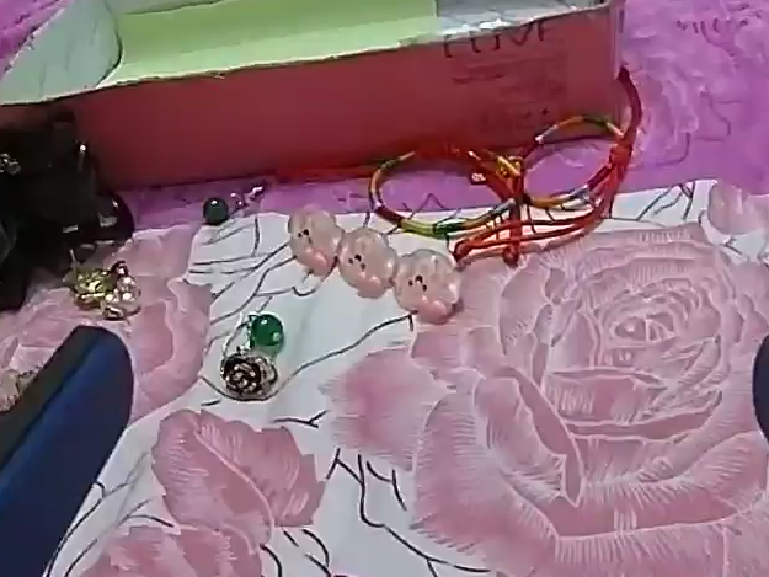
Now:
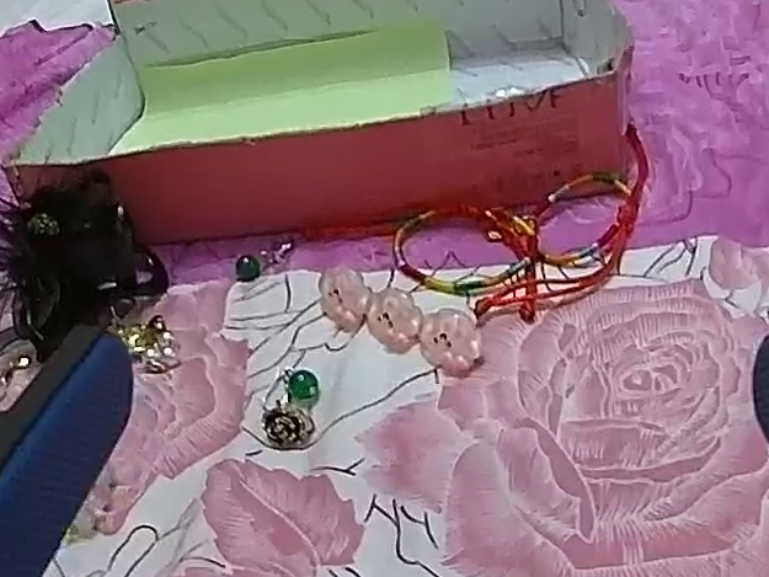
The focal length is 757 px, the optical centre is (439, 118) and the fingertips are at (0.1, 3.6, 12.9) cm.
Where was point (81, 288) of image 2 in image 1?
[39, 228]
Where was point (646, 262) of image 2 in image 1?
[639, 206]
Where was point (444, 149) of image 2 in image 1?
[425, 84]
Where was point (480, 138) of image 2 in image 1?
[463, 72]
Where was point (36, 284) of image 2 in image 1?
out of view
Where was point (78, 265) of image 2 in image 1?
[36, 204]
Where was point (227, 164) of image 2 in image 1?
[196, 100]
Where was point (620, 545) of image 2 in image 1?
[611, 509]
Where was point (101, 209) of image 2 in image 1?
[65, 149]
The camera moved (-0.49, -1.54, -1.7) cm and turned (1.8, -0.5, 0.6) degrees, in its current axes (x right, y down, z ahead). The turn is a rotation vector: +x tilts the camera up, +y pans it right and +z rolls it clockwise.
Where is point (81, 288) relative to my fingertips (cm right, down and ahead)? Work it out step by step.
In image 1: (39, 228)
Lens distortion: too large to triangulate
Estimated depth: about 26.6 cm
Right of the camera: about -13.9 cm
Down from the camera: about 6.6 cm
From the fingertips = (right, down, depth) - fingertips = (-13.9, 6.6, 26.6) - (0.1, 3.6, 12.9) = (-14.0, 3.0, 13.7) cm
Would the fingertips close on that exact spot? no
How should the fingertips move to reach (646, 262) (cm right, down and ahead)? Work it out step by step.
In image 1: (639, 206)
Lens distortion: too large to triangulate
Estimated depth: about 25.7 cm
Right of the camera: about 7.3 cm
Down from the camera: about 5.1 cm
From the fingertips = (right, down, depth) - fingertips = (7.3, 5.1, 25.7) - (0.1, 3.6, 12.9) = (7.2, 1.5, 12.8) cm
Would the fingertips close on that exact spot? no
